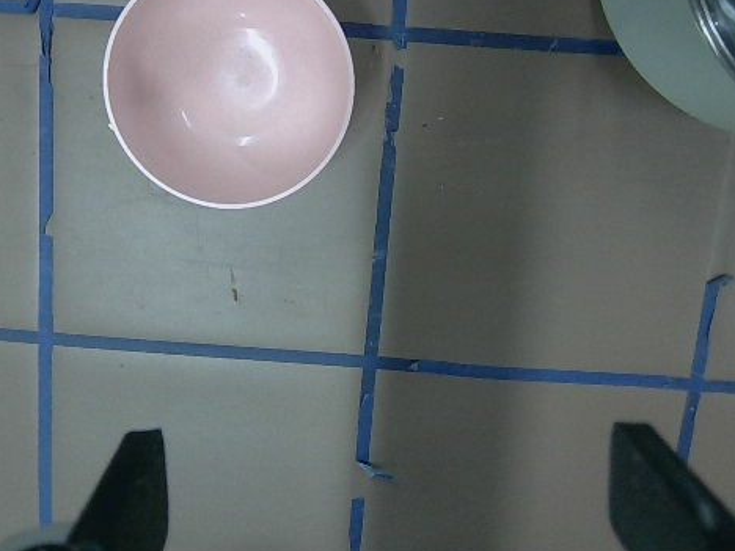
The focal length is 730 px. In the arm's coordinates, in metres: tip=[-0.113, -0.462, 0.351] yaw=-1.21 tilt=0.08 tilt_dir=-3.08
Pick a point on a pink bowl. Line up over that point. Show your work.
Pink bowl: at (230, 69)
Spot straight below the gripper: (355, 178)
Gap right in the picture ~ -0.085 m
Gap up in the picture ~ 0.075 m
Picture right, in the arm's axes = (cos(yaw), sin(yaw)) = (cos(-1.21), sin(-1.21)) = (0.353, -0.936)
Picture up, in the arm's axes = (-sin(yaw), cos(yaw)) = (0.936, 0.353)
Move = gap right * picture right + gap up * picture up = -0.085 * (0.353, -0.936) + 0.075 * (0.936, 0.353) = (0.040, 0.106) m
Goal = tip + move = (-0.113, -0.462) + (0.040, 0.106) = (-0.073, -0.356) m
Distance to move = sqrt(0.040**2 + 0.106**2) = 0.113 m
Lined up already (within 0.02 m)? 0.113 >= 0.02, so no
